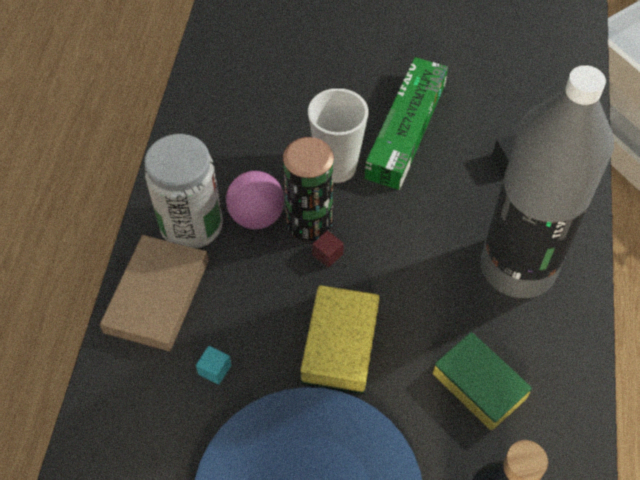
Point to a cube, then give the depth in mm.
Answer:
(213, 365), 932 mm

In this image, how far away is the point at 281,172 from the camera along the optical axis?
43.19 inches

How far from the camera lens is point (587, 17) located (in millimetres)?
1239

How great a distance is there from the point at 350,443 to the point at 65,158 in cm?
131.7

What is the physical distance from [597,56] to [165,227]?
0.624 meters

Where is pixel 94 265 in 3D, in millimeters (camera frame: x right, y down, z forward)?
(-469, 53, 1862)

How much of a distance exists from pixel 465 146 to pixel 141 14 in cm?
137.5

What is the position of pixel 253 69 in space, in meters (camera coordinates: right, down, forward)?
(-0.088, -0.226, 1.187)

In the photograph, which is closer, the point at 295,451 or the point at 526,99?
the point at 295,451

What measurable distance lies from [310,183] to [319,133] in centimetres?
8.9

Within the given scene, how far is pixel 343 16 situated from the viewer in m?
1.240

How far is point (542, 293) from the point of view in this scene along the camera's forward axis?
3.303 feet

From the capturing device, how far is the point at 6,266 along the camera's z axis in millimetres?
1861

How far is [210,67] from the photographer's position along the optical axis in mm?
1189

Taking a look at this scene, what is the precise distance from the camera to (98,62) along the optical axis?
216.6 cm

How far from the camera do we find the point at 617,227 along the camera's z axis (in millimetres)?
1913

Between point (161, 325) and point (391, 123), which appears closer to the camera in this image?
point (161, 325)

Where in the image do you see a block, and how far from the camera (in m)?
[327,249], 1.008 m
